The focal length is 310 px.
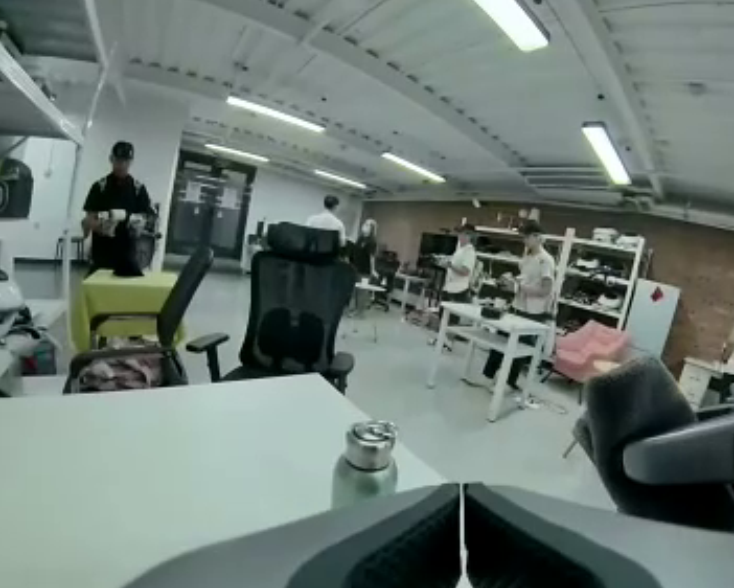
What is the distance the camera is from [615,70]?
1524mm

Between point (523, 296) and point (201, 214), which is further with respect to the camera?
point (201, 214)

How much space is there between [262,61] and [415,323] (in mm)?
4045

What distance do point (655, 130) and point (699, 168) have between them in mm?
863

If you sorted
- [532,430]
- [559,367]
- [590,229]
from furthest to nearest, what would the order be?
[590,229]
[559,367]
[532,430]

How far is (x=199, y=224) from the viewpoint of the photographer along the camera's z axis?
6034 mm

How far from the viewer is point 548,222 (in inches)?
169.30

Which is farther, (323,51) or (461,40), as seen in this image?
(323,51)

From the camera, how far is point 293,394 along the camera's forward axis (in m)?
0.668

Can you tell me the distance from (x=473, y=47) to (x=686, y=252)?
355.7cm

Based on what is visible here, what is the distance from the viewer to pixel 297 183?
19.840 feet

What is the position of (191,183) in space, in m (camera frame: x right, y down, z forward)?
(-3.336, -2.074, 5.842)

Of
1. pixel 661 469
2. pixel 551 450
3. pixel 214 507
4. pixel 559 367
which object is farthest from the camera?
pixel 559 367

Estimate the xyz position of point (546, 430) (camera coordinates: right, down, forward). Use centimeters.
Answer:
(137.3, 107.4, 205.8)

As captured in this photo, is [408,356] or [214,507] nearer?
[214,507]

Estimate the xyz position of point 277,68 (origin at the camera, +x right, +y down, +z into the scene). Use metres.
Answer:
(-1.133, -2.551, 3.366)

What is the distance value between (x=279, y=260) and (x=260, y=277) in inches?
4.77

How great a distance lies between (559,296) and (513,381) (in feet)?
5.723

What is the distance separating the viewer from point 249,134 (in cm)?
575.0

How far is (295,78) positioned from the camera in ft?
11.645

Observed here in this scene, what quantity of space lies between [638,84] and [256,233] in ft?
19.737

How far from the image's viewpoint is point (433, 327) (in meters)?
4.735

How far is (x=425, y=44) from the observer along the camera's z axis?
2.395m
